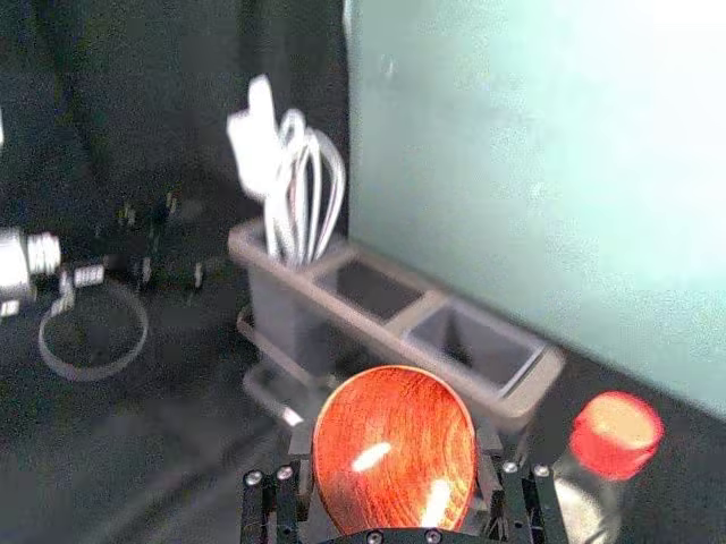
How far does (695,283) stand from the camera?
0.66 metres

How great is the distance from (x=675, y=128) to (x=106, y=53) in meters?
0.84

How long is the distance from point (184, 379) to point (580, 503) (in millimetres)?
342

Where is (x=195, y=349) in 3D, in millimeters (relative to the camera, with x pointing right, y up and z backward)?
(-169, -78, -453)

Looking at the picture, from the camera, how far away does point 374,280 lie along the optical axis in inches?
12.07

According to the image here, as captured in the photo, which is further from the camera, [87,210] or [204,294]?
[87,210]

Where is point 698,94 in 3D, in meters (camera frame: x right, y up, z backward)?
(0.428, 0.228, -0.564)

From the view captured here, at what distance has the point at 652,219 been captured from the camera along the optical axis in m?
0.66

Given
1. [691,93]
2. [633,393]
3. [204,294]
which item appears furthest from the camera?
[691,93]

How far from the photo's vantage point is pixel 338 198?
300mm

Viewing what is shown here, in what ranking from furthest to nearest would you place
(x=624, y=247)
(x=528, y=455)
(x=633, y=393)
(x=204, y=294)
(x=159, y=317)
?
1. (x=624, y=247)
2. (x=204, y=294)
3. (x=159, y=317)
4. (x=633, y=393)
5. (x=528, y=455)

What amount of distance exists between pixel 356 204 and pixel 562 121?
0.49 m

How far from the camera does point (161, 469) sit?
345 mm

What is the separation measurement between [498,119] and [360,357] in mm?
499

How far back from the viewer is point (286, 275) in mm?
292

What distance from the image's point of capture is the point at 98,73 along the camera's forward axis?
0.69 metres

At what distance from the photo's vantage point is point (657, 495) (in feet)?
1.16

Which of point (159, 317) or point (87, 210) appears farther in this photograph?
point (87, 210)

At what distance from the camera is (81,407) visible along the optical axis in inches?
15.29

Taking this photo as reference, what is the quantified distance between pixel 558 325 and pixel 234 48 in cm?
78.2

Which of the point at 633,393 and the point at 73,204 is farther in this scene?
the point at 73,204

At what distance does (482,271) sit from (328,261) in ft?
2.13

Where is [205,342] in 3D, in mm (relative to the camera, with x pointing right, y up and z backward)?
(-162, -73, -461)
